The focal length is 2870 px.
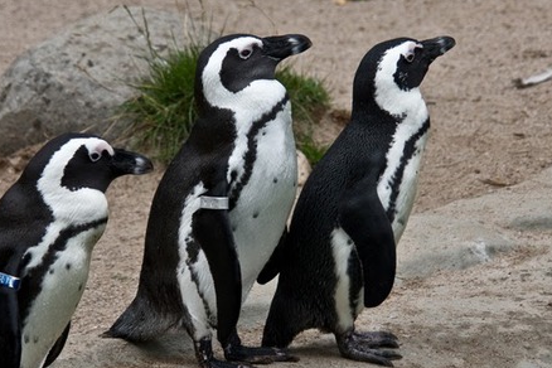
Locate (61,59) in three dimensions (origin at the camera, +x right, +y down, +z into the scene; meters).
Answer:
(-1.02, -0.59, 13.66)

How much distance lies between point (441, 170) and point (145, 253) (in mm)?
4810

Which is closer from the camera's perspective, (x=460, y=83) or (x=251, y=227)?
(x=251, y=227)

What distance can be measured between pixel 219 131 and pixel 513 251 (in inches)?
105

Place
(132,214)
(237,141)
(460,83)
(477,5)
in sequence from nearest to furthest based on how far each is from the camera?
(237,141) < (132,214) < (460,83) < (477,5)

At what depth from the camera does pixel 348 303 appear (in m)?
8.13

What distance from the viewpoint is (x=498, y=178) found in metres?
12.7

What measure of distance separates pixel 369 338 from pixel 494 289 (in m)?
1.28

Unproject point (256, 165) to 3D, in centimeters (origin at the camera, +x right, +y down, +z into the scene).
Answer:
(-5, -5, 777)

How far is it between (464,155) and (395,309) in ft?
13.6

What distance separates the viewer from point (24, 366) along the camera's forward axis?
671 centimetres

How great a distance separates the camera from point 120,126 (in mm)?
13444

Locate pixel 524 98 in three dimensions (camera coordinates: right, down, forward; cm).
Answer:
(127, -43, 1466)

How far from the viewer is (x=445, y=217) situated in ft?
35.8

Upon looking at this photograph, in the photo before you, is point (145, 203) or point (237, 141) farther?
point (145, 203)

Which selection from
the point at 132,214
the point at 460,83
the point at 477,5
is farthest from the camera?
the point at 477,5

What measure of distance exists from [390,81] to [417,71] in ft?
0.45

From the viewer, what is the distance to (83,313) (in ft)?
32.9

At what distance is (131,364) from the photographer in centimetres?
833

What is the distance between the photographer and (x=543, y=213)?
1080cm

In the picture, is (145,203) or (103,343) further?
(145,203)

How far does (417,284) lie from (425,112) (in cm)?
184

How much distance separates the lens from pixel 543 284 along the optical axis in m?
9.44
